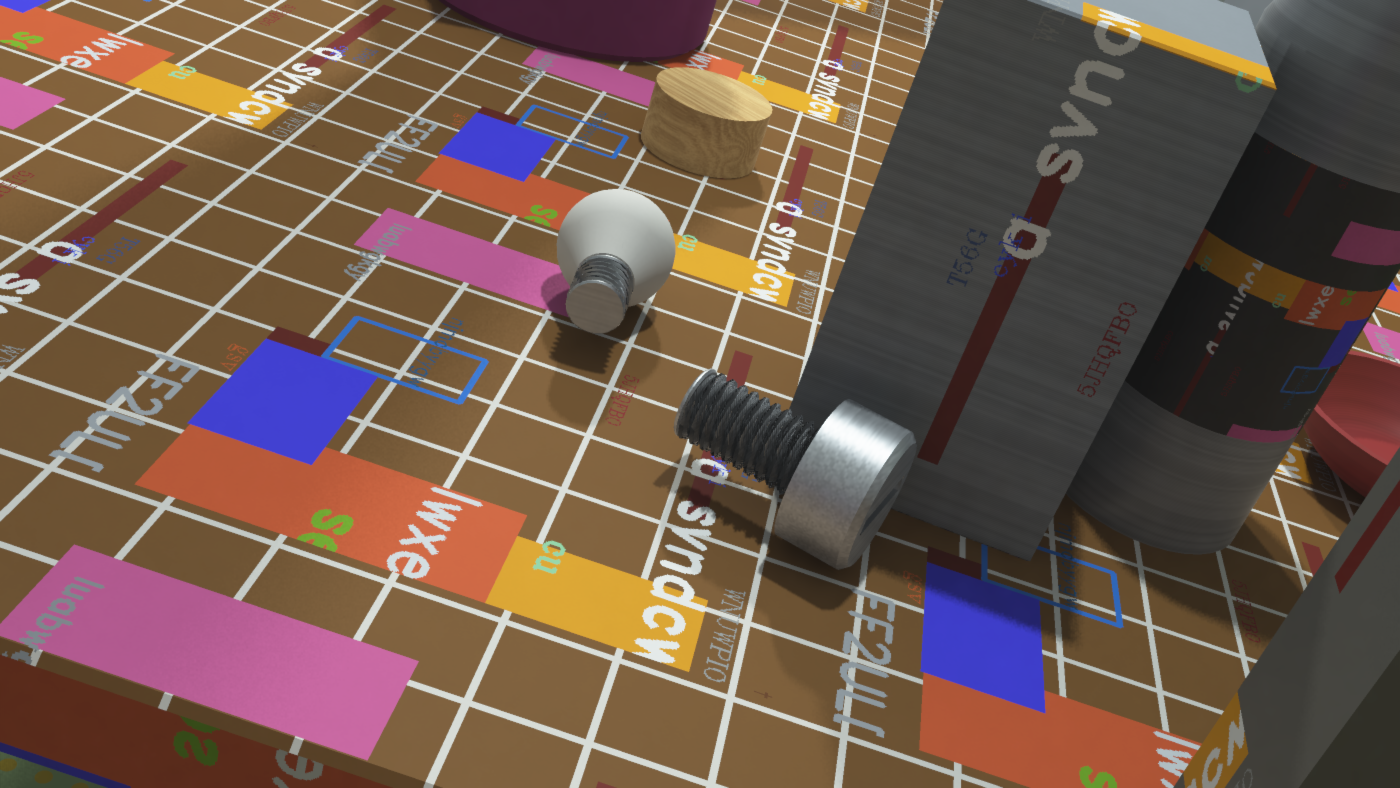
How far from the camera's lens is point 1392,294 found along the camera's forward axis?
629 mm

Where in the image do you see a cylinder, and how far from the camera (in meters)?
(705, 122), 0.517 meters

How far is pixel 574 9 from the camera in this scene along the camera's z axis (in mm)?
578

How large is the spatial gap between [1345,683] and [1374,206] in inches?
5.84

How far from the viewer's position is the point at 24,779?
101.2cm

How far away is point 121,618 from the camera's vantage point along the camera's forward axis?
0.277m

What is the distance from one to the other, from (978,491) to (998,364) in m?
0.037

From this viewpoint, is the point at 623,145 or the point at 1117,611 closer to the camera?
the point at 1117,611

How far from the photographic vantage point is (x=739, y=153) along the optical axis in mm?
528

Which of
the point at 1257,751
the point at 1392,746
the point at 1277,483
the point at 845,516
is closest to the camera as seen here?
the point at 1392,746

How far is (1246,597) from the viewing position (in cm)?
39.4

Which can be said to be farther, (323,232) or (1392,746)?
(323,232)

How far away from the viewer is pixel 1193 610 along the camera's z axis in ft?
1.251

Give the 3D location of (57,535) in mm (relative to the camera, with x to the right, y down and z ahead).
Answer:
(-130, 29, 290)

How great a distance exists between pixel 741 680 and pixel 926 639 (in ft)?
0.176

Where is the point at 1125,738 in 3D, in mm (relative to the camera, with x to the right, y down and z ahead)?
(98, 79, 330)

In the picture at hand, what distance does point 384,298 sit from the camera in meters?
0.398

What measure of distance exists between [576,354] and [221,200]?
11.5 cm

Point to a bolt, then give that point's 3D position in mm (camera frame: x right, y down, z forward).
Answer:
(815,465), at (27, 17, 333)
